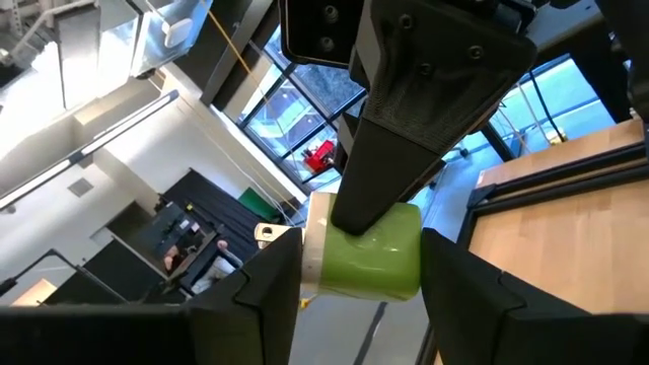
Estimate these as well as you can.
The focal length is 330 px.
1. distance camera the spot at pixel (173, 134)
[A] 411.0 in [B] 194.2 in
B
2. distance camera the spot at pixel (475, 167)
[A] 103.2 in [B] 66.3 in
A
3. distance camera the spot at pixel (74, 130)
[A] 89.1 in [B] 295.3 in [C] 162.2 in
C
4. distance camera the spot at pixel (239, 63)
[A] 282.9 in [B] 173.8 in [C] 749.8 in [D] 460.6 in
B
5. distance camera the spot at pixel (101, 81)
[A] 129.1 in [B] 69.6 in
A
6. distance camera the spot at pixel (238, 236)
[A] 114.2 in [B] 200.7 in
B
